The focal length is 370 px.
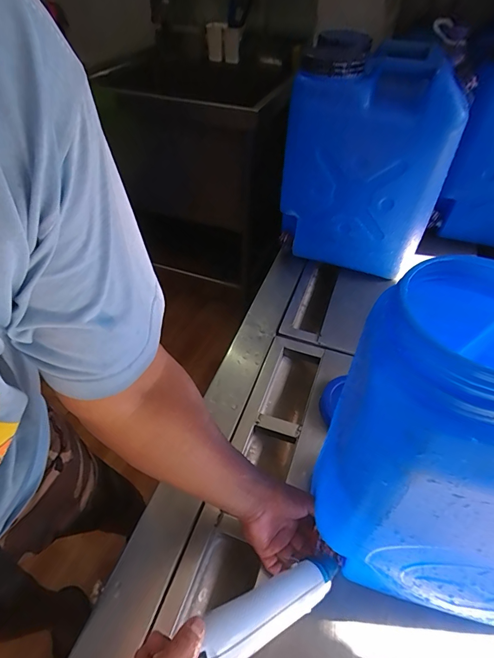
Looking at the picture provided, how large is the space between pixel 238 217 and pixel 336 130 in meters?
0.799

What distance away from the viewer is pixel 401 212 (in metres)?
0.795

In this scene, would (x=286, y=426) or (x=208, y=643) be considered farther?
(x=286, y=426)

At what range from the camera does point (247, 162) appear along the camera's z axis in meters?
1.326

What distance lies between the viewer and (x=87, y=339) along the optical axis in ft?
0.860

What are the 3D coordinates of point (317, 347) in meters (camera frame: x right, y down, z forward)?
(0.148, 0.039, 0.783)

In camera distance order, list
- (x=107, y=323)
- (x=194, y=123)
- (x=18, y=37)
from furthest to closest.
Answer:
(x=194, y=123) > (x=107, y=323) > (x=18, y=37)

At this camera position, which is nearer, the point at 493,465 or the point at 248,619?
the point at 493,465

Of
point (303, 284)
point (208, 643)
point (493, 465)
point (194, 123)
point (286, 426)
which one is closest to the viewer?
point (493, 465)

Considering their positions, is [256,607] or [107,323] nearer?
[107,323]

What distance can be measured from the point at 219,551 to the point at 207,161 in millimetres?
1358

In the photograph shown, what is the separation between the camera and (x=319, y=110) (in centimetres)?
72.9

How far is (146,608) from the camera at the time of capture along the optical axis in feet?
1.578

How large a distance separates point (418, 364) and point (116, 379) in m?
0.221

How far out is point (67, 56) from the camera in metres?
0.197

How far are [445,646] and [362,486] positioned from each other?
35.4cm

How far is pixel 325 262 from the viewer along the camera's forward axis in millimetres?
966

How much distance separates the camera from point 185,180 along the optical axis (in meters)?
1.580

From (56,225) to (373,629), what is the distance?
56.9 centimetres

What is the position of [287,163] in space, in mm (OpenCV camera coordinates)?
(91, -376, 840)

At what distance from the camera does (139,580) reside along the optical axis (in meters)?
0.501

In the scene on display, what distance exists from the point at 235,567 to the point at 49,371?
446 mm

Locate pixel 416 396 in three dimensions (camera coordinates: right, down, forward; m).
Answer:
(0.105, 0.042, 0.230)
